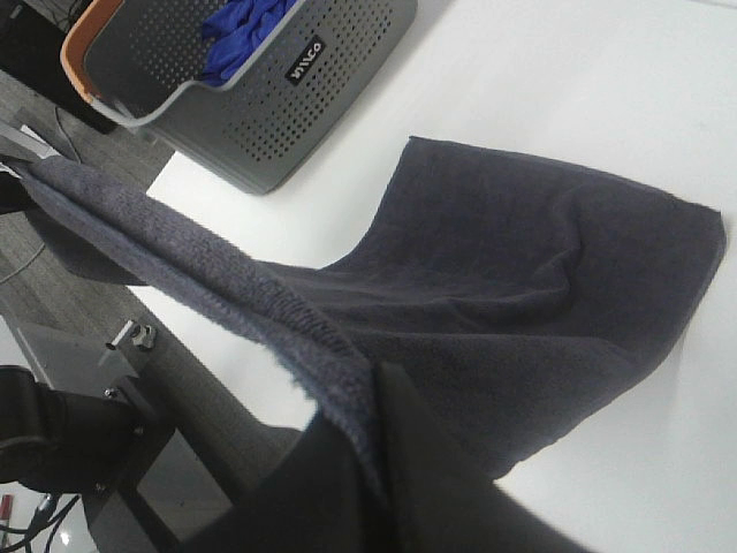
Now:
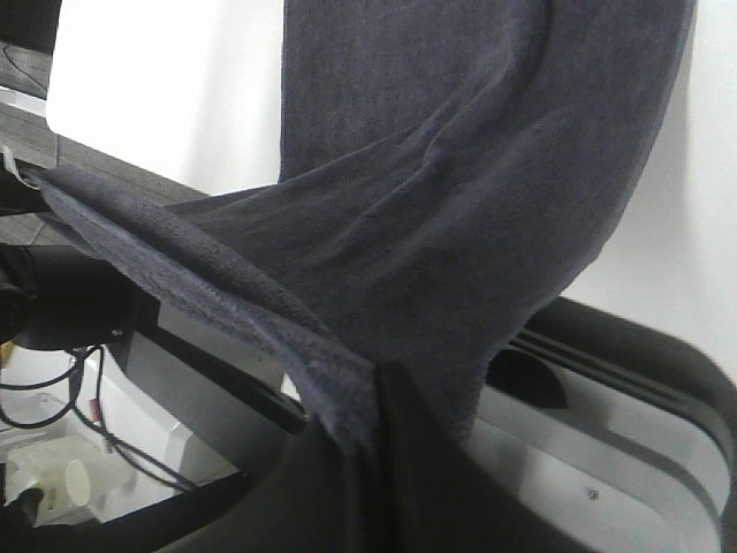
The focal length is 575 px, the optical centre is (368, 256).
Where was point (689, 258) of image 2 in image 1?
out of view
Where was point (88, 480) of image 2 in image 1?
out of view
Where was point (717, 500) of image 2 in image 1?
out of view
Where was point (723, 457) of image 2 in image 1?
out of view
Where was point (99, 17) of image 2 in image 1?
[190, 212]
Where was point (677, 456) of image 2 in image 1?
out of view
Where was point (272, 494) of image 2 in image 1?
on the gripper
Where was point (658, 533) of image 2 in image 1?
out of view
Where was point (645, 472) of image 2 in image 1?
out of view
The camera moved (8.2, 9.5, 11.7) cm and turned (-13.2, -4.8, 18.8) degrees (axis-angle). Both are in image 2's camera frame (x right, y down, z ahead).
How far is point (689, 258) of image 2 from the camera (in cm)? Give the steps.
Same point in image 1: out of view, so can't triangulate
Depth ~ 31.9 cm
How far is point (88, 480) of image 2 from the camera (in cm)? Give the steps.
Same point in image 1: out of view, so can't triangulate
Depth ~ 93.4 cm
